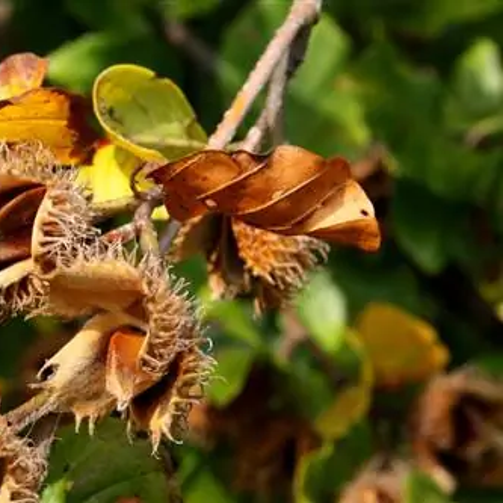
Depth ordering question: the glossy green leaf at pixel x=147, y=114 in front of the dried husk on branch at pixel x=126, y=343 relative to the camera?
[A] Yes [B] No
Answer:
B
How far from the camera would you say the dried brown leaf at pixel x=272, y=194 is?
[A] 0.226 m [B] 0.099 m [C] 0.149 m [D] 0.342 m
Answer:
D
How far does the point at x=340, y=133 lie from the point of view of this shot?
[A] 0.128 m [B] 0.247 m [C] 0.479 m [D] 0.066 m
Answer:
C
